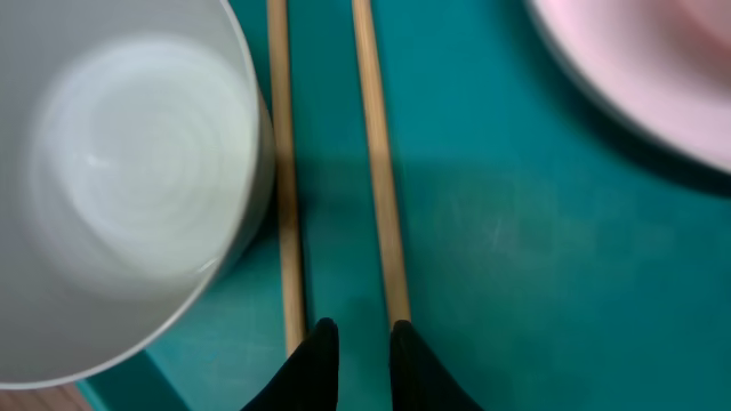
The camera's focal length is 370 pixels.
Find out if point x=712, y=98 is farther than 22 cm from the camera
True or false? False.
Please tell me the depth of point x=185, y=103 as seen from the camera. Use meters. 0.133 m.
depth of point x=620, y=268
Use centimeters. 11.8 cm.
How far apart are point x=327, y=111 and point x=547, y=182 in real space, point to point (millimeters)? 79 mm.
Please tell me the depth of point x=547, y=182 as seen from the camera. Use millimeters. 122 mm.
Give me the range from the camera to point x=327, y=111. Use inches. 5.2 in.
